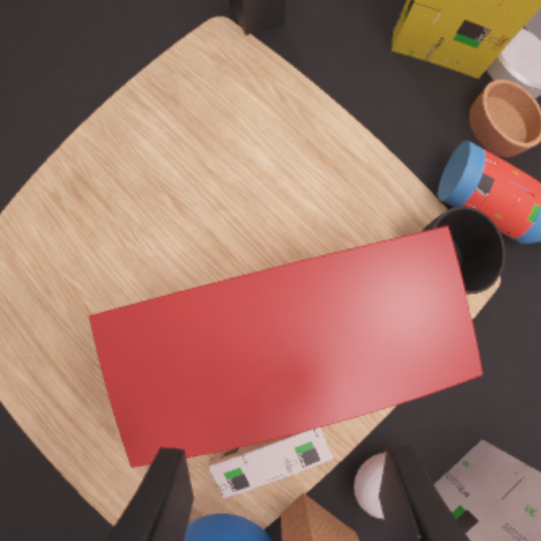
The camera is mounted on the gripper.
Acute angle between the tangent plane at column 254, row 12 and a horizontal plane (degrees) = 90 deg
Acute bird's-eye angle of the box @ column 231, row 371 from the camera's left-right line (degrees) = 14 deg
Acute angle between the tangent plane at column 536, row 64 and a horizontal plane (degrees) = 0 deg
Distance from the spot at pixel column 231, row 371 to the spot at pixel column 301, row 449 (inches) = 5.0 inches
